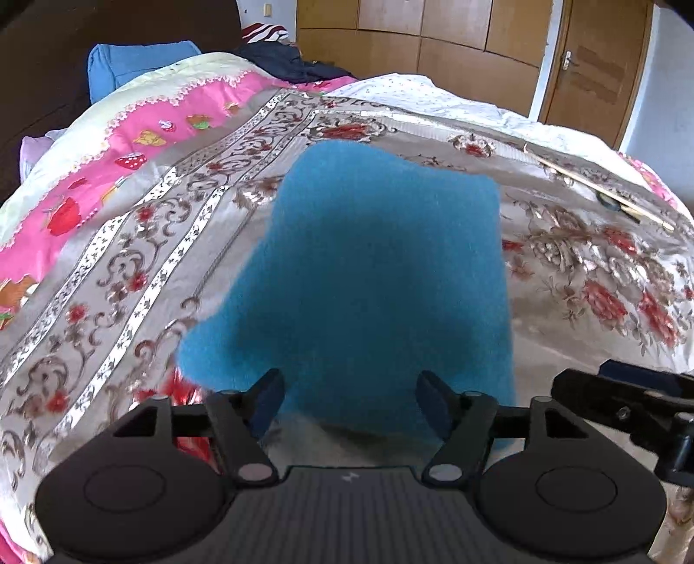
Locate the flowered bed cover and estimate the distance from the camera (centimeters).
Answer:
[143, 278], 27.6 centimeters

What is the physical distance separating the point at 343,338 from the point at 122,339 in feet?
0.685

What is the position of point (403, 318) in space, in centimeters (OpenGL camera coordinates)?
(3.0, -0.9, -17.6)

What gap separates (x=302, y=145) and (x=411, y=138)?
22.5 cm

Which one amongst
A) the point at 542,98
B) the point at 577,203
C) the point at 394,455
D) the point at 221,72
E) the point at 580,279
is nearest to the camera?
the point at 394,455

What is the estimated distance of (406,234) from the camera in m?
0.213

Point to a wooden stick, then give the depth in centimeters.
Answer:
[599, 188], 56.1 centimeters

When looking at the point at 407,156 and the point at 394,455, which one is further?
the point at 407,156

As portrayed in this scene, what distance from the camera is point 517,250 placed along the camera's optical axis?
346 mm

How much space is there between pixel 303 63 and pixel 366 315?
1.095 m

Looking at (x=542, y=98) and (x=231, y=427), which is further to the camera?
(x=542, y=98)

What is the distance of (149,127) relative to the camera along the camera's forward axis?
0.426 metres

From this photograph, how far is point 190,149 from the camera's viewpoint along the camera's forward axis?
1.458 feet

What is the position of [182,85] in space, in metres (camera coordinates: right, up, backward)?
(-0.352, 0.460, -0.502)

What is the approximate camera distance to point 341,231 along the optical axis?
0.677 feet

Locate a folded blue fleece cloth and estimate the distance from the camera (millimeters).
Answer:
(382, 278), 189 millimeters

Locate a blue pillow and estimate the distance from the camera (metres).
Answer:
(130,65), 0.474 metres

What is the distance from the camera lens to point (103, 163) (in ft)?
1.119

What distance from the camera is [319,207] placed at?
0.218 meters

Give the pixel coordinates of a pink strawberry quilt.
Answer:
(143, 126)

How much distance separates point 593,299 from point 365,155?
30.9cm

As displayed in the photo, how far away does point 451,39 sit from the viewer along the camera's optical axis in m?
1.458
